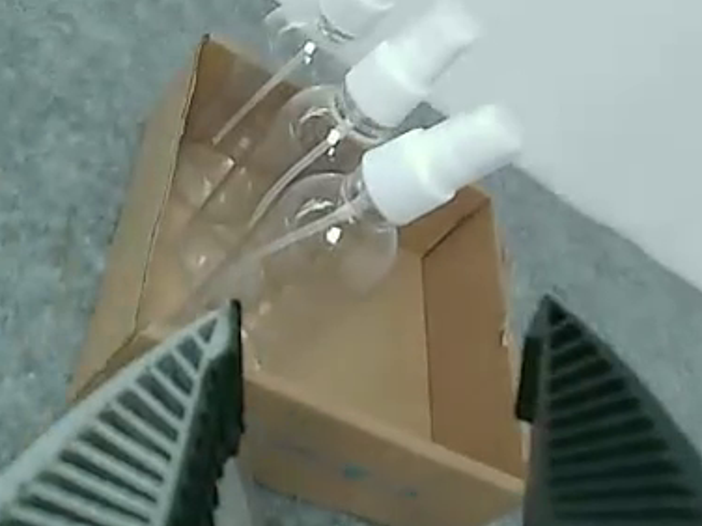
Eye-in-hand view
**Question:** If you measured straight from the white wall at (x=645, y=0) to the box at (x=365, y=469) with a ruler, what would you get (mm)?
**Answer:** 373mm.

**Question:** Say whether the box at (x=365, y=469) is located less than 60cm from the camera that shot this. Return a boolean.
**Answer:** True

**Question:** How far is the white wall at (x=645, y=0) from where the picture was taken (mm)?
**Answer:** 536mm.

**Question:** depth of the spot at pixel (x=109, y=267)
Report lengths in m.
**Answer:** 0.348m.

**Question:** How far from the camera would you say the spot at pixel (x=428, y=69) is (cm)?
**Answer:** 29.8cm.

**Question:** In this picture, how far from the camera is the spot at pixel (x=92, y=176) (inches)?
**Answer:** 14.9in.

